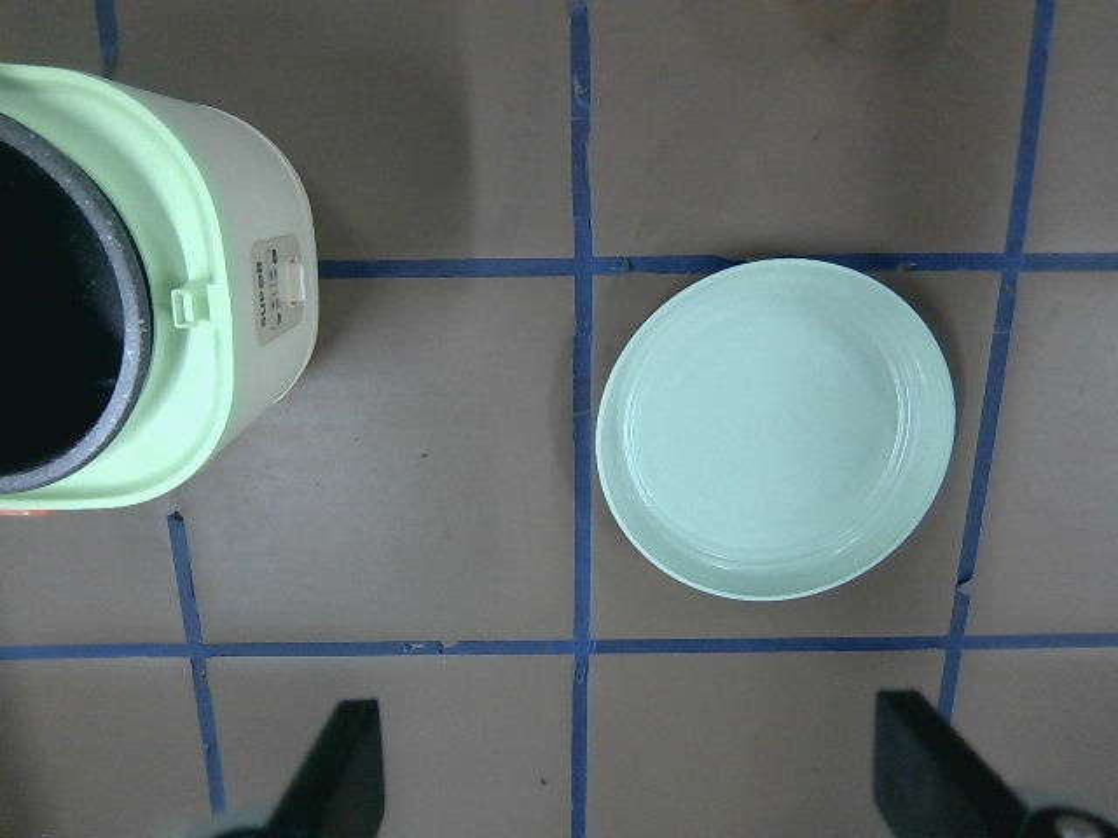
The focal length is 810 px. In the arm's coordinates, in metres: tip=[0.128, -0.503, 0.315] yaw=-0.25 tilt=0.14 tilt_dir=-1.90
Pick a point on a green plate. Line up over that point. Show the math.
Green plate: at (778, 411)
Spot straight below the gripper: (590, 396)
Offset right in the image ≈ 0.107 m
Offset up in the image ≈ -0.009 m
Image right, in the arm's axes = (cos(yaw), sin(yaw)) = (cos(-0.25), sin(-0.25)) = (0.969, -0.247)
Image up, in the arm's axes = (-sin(yaw), cos(yaw)) = (0.247, 0.969)
Move = offset right × image right + offset up × image up = 0.107 × (0.969, -0.247) + (-0.009) × (0.247, 0.969) = (0.101, -0.035) m
New position = tip + move = (0.128, -0.503) + (0.101, -0.035) = (0.229, -0.538) m
Distance to move = √(0.101² + (-0.035)²) = 0.107 m
Lined up before the move (within 0.02 m)? 0.107 ≥ 0.02, so no
